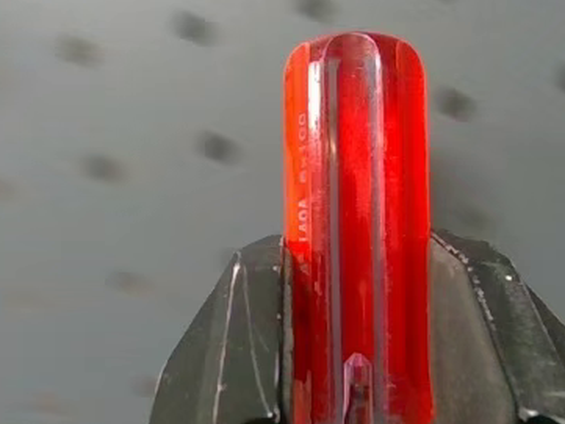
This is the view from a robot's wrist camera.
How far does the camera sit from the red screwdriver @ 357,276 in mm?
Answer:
97
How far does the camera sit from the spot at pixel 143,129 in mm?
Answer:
146
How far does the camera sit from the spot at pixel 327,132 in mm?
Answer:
99
